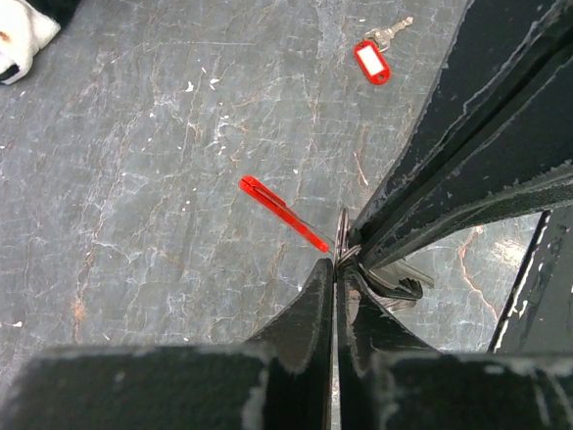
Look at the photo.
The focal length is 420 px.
Measured from the camera, the closer of the spot at <547, 224> and the spot at <447, 200> is the spot at <447, 200>.
From the viewpoint of this photo, the spot at <190, 256> is thirty-nine centimetres away.
The camera sees the spot at <478, 27> at a depth of seven centimetres.
The spot at <61, 71> appears at a camera distance of forty-seven centimetres.
The camera's distance to the spot at <129, 90> comes out to forty-four centimetres.
The camera sees the spot at <221, 1> at a depth of forty-five centimetres.
The 3D distance between the spot at <129, 90> and the spot at <221, 1> comes to thirteen centimetres.
